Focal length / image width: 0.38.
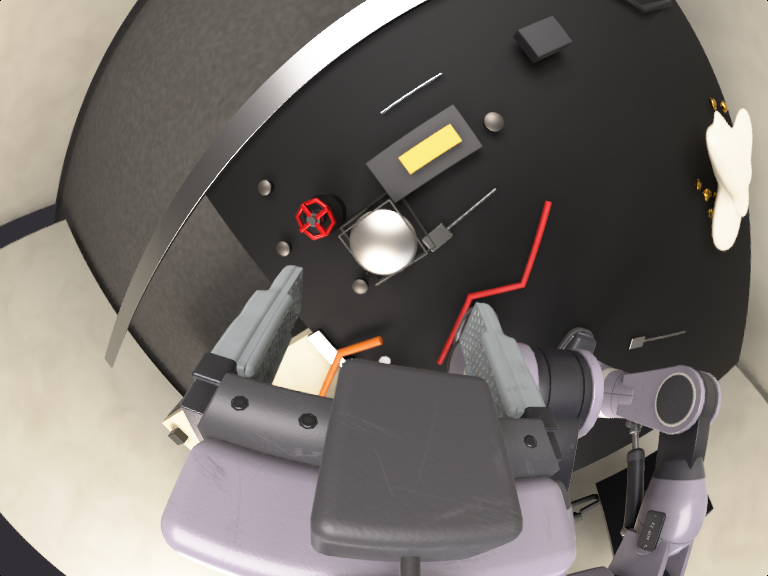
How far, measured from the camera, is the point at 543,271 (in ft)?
1.956

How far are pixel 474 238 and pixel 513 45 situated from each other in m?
0.441

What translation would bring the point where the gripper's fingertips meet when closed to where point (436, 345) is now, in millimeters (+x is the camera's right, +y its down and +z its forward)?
(133, 137, 565)

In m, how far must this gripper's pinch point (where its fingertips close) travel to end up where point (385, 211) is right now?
0.409

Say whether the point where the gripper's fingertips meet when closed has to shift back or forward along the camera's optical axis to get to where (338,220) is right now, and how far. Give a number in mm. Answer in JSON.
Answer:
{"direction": "forward", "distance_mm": 428}

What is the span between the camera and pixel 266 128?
553 mm

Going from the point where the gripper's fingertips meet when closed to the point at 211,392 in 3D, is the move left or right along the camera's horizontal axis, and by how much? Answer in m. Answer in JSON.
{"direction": "left", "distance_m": 0.053}

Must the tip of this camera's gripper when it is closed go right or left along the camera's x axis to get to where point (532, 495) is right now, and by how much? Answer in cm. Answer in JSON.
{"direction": "right", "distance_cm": 3.5}

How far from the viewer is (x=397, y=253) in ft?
1.850

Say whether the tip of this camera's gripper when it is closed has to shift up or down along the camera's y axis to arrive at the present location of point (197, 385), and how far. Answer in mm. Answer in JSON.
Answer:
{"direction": "down", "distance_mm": 19}

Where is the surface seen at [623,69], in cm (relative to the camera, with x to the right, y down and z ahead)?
(54.2, -49.5, 35.3)

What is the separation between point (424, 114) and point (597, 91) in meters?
0.403

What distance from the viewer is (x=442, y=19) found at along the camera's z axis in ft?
1.313

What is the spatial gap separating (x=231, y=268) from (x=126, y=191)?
1170 mm

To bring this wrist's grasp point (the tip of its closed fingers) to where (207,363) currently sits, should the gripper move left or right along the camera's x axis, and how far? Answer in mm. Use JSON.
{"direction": "left", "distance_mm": 57}

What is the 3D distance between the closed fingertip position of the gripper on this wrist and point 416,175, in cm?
43.9

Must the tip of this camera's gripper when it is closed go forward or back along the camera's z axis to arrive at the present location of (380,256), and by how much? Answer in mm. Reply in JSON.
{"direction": "forward", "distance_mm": 414}

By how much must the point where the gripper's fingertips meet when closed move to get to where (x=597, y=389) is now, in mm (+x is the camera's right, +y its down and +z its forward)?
(216, 93, 67)

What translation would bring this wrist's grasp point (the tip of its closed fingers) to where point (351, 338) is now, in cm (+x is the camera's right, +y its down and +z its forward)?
(-8.8, 12.4, 59.6)

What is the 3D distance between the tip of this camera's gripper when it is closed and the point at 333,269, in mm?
536
